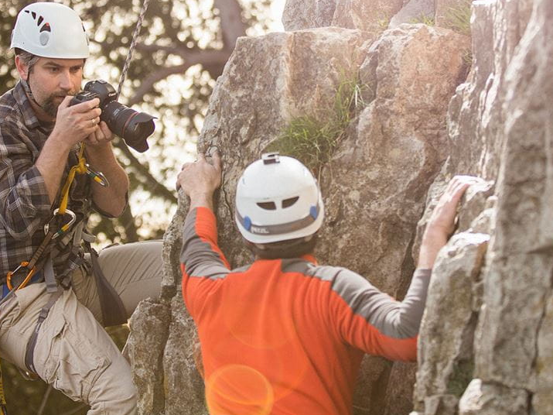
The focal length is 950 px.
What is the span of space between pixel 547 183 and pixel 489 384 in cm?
76

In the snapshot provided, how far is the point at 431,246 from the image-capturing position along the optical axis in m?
3.86

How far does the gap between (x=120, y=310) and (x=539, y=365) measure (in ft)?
9.26

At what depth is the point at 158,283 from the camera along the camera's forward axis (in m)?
5.50

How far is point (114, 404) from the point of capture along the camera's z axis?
4948mm

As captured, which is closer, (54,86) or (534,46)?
(534,46)

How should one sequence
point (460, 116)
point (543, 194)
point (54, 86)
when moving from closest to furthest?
1. point (543, 194)
2. point (460, 116)
3. point (54, 86)

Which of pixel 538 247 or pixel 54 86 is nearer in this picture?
pixel 538 247

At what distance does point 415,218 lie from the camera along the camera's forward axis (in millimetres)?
4601

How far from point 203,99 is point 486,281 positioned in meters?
8.79

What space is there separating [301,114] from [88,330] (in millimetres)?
1593

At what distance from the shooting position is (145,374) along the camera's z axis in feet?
17.3

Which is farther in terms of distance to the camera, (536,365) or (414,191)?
(414,191)

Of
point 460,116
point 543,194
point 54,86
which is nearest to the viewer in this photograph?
point 543,194

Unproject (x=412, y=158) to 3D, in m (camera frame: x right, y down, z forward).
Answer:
(0.67, -0.24, 4.66)

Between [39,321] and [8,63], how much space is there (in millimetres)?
7110

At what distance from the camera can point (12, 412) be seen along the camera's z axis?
40.6ft

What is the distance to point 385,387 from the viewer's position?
15.2 feet

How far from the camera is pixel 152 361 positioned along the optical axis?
5286mm

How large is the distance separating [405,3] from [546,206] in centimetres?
288

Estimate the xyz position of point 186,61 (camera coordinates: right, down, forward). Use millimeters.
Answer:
(-1115, -1811, 11811)

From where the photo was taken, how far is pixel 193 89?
11.9 meters

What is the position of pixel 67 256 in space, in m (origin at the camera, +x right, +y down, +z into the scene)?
(-1.14, 0.27, 5.20)
